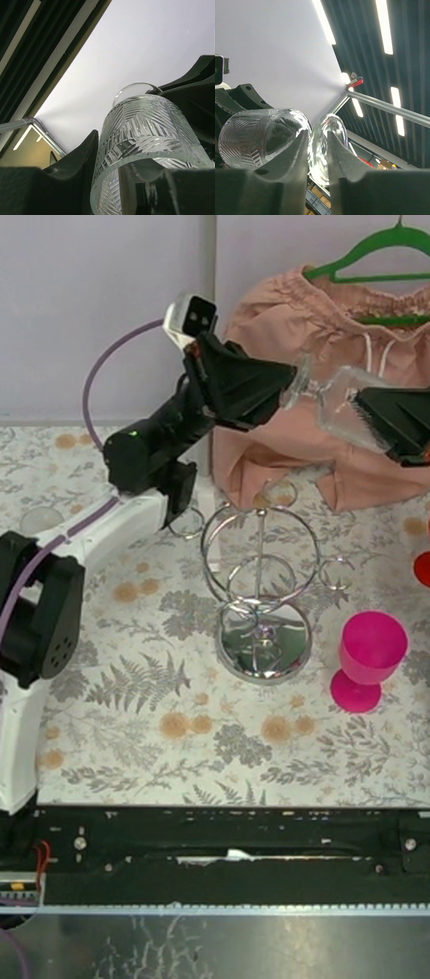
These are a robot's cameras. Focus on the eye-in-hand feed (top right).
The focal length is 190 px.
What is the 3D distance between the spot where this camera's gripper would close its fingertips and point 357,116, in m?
5.139

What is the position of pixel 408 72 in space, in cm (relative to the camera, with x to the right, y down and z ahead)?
(130.2, -53.3, 292.4)

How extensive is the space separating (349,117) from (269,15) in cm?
478.1

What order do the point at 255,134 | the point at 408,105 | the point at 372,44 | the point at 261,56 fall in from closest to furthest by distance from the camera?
the point at 255,134
the point at 261,56
the point at 372,44
the point at 408,105

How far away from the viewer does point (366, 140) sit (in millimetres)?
5636

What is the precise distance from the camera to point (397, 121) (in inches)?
165.72

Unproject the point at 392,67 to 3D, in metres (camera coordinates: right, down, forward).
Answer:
(1.118, -0.650, 3.096)

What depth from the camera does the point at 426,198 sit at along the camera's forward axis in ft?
0.102

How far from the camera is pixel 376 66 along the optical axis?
3400mm

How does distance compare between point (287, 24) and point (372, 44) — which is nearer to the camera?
point (287, 24)

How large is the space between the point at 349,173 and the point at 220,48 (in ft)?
2.159

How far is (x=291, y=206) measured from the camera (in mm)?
64

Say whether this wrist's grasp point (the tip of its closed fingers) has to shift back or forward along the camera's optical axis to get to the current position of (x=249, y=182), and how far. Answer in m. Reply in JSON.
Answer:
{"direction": "back", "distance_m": 0.114}

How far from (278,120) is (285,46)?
629 mm

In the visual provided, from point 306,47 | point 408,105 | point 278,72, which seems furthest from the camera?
point 408,105

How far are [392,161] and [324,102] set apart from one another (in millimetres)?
4627

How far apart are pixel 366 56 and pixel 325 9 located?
1.065m

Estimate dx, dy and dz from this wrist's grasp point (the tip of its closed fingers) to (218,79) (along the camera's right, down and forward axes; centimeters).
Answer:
(-14.5, -6.0, 12.3)

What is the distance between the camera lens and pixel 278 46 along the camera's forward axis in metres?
0.740

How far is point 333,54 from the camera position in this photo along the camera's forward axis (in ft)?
3.197

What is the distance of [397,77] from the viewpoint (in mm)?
3181

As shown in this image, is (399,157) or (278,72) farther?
(399,157)

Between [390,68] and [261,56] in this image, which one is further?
[390,68]

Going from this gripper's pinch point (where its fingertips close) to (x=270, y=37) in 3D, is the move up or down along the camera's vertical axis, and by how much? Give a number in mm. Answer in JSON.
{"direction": "up", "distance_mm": 275}

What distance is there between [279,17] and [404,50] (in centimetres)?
240.6

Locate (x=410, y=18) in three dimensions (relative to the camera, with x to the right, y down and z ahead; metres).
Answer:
(1.031, -1.052, 2.265)

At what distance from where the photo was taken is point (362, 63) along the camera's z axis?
363.6cm
